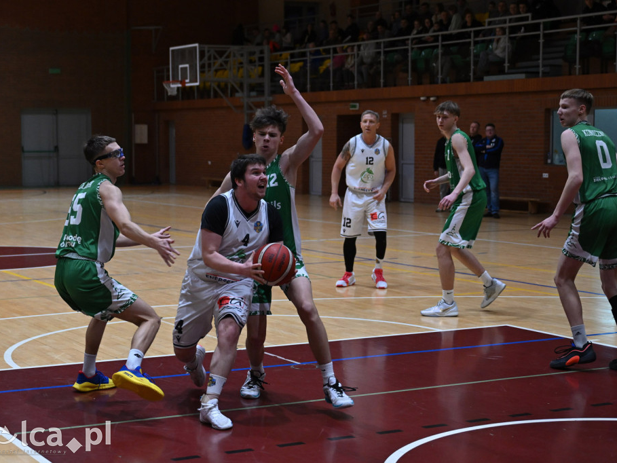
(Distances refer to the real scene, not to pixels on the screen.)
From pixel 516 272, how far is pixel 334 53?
1512cm

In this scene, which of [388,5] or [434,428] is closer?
[434,428]

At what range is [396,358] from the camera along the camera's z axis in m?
5.85

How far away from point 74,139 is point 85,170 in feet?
3.81

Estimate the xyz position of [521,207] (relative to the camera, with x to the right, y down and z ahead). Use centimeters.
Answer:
(484, -55, 1890)

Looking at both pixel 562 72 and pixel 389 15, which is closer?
pixel 562 72

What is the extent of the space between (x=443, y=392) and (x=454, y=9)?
683 inches

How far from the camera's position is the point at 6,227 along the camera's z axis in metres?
15.0

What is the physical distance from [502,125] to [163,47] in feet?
51.5

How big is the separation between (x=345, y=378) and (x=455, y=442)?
51.5 inches

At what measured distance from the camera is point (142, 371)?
5273 mm

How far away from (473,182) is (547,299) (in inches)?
59.3

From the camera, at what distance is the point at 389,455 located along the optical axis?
392cm

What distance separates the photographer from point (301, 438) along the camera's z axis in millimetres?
4176

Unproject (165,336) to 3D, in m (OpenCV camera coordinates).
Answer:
(-1.12, 0.83, 6.58)

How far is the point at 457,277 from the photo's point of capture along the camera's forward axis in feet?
32.1

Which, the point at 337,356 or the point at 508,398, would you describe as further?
the point at 337,356

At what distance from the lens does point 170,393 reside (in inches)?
196

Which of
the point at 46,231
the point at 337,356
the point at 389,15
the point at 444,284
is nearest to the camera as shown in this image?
the point at 337,356

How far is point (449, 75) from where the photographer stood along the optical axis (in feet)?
64.9

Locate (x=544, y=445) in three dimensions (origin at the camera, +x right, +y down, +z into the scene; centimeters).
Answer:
(115, 104, 406)

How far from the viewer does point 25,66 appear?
28.3 metres

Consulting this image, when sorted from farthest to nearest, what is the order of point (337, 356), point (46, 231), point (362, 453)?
point (46, 231), point (337, 356), point (362, 453)
